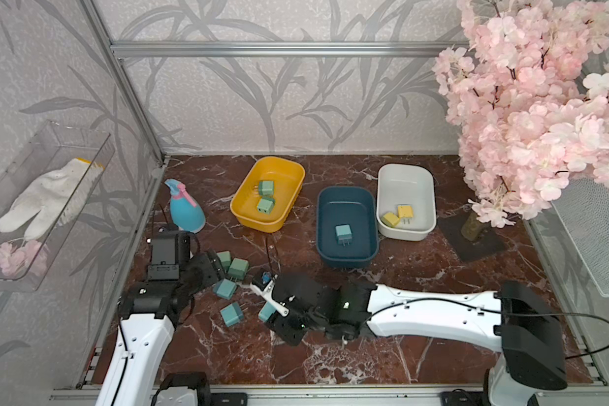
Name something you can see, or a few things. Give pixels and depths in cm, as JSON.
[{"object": "green plug", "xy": [265, 205], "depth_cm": 106.4}, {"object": "teal plug", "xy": [343, 234], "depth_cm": 99.9}, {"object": "yellow plug", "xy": [405, 212], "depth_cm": 105.1}, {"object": "dark teal storage box", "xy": [347, 222], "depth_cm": 102.0}, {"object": "pink cherry blossom tree", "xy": [531, 119], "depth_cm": 53.5}, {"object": "white plastic storage box", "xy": [397, 185], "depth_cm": 109.5}]
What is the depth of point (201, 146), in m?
1.25
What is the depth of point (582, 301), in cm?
92.8
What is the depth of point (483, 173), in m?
0.66
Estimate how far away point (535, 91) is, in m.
0.64
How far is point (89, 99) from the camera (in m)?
0.92
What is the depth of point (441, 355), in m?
0.83
